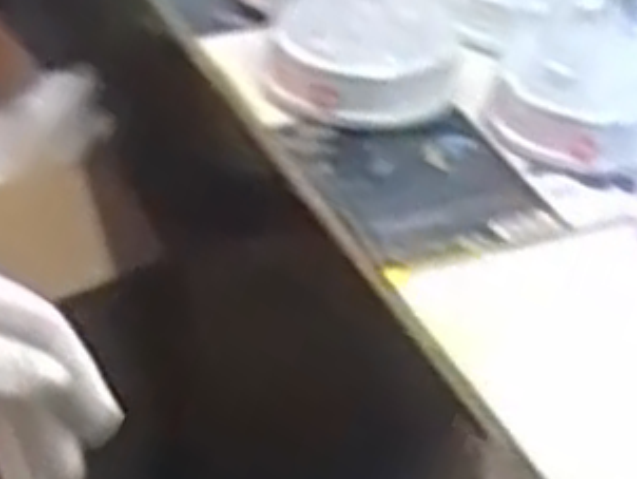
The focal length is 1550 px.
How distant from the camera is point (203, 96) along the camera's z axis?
1658 millimetres

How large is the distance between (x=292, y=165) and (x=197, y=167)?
641mm

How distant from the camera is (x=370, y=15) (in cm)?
118.6

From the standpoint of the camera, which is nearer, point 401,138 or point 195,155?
point 401,138

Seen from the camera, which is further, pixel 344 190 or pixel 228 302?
pixel 228 302

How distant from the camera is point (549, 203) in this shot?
104.4 cm

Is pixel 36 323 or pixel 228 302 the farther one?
pixel 228 302

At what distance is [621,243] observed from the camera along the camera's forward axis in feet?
3.328

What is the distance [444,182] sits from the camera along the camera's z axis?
3.515 ft

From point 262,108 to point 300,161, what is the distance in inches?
3.41

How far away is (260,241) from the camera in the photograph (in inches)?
66.37

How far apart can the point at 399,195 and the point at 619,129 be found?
16.3 cm

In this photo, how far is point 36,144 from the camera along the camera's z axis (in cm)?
150.0

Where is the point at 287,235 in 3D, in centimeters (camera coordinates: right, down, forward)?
(-3.3, -0.4, 165.8)

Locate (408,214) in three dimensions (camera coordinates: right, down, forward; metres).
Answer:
(0.060, -0.017, 1.035)

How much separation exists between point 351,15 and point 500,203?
238 mm

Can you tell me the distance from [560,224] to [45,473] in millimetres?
545

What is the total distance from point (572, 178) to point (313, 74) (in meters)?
0.203

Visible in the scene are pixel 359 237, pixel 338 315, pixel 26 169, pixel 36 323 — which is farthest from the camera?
pixel 338 315

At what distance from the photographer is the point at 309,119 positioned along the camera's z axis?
3.674 ft

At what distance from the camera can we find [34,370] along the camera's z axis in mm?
532

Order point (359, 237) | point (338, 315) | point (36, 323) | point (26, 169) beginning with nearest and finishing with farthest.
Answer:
point (36, 323) < point (359, 237) < point (26, 169) < point (338, 315)

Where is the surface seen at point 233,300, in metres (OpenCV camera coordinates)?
(-0.096, 0.069, 1.741)
